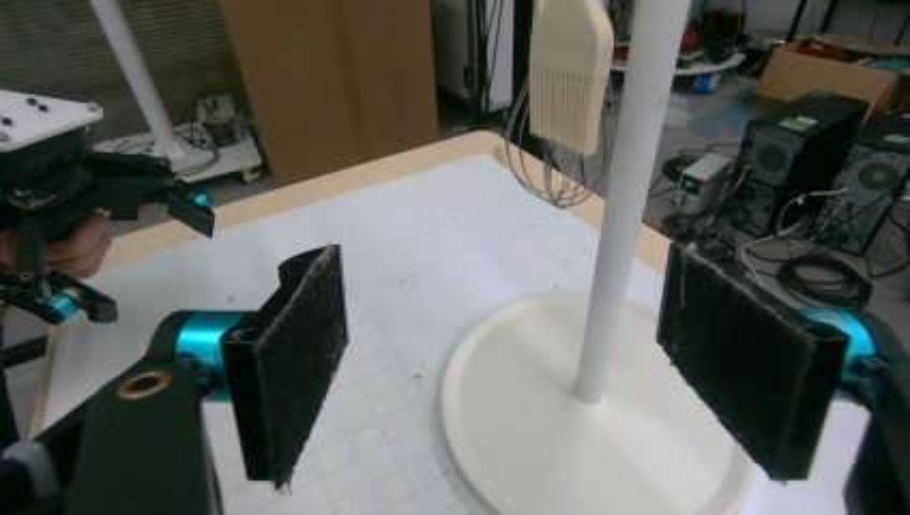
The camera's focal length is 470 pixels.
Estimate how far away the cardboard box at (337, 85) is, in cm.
184.2
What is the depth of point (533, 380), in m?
0.34
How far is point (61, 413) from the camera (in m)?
0.35
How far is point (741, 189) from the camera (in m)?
1.49
